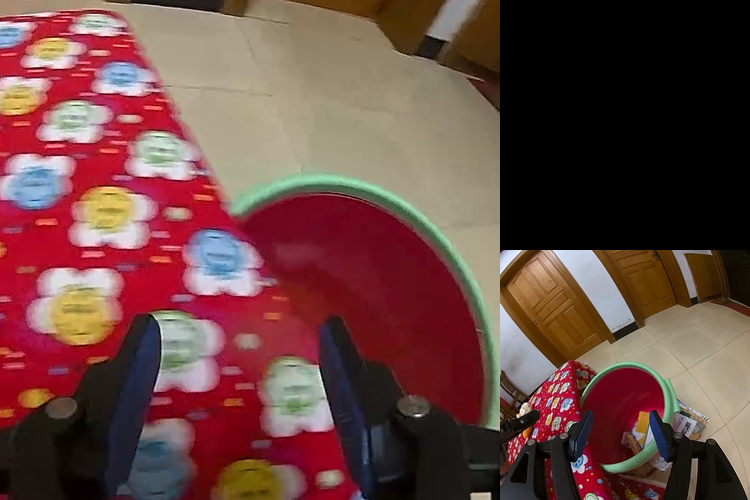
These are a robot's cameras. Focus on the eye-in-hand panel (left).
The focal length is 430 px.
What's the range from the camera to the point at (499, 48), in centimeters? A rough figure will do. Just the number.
184
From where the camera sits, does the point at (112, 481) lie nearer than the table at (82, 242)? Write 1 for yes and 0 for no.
1
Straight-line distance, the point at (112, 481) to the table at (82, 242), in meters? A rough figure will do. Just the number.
0.14
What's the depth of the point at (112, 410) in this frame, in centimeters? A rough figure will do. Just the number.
8
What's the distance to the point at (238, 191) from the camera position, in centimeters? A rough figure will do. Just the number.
100
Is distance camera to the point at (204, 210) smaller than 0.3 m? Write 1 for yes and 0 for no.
1
